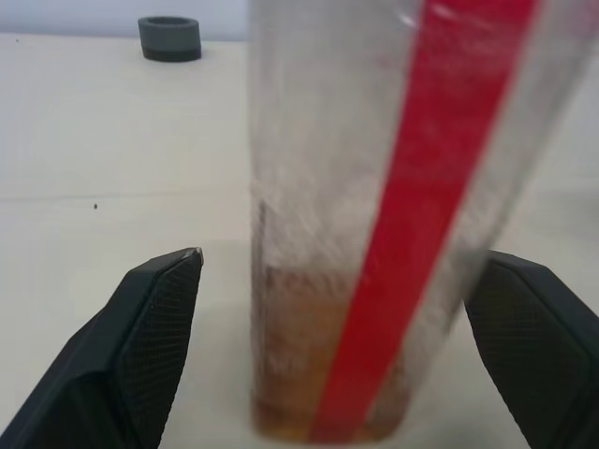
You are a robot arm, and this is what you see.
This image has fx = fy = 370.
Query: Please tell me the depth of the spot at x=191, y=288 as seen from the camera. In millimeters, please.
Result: About 86 mm
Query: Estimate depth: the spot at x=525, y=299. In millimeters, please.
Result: About 71 mm
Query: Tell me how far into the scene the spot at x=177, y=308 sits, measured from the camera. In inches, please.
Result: About 3 in
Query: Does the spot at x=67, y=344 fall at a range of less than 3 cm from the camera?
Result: Nope
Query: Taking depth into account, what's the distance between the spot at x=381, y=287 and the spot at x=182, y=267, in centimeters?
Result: About 4 cm
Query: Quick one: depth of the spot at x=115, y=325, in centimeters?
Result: About 6 cm
